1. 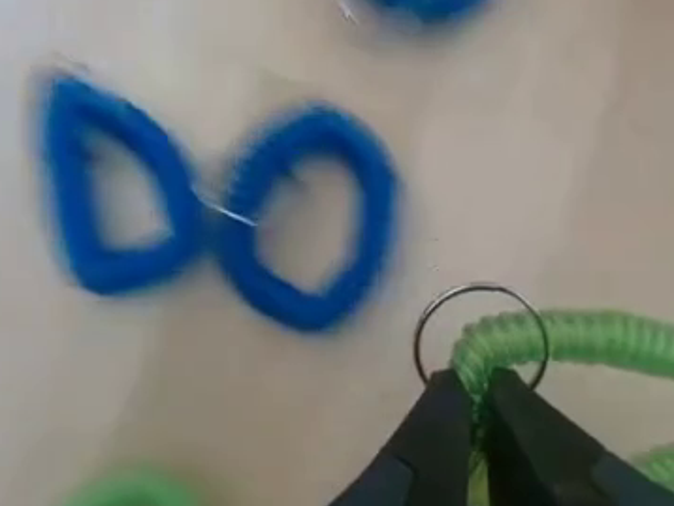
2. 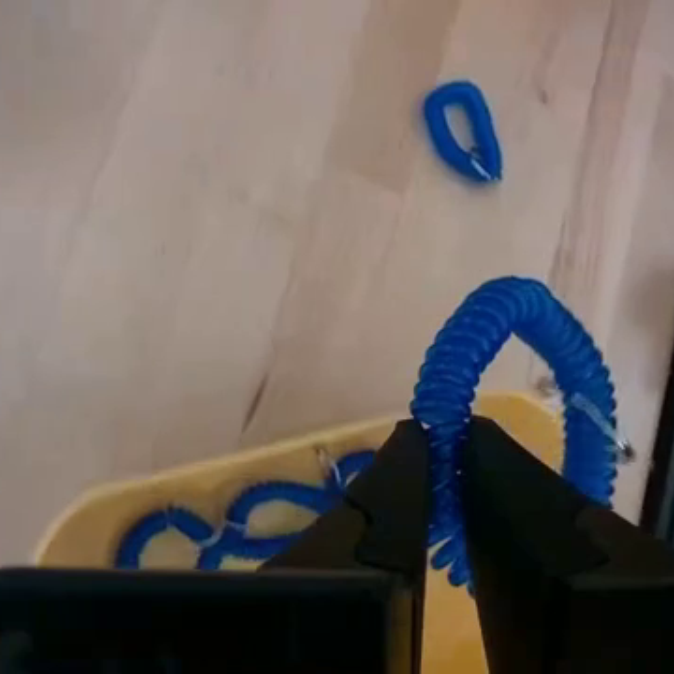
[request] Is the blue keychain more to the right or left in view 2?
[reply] right
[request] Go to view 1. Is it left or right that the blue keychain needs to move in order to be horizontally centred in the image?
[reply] right
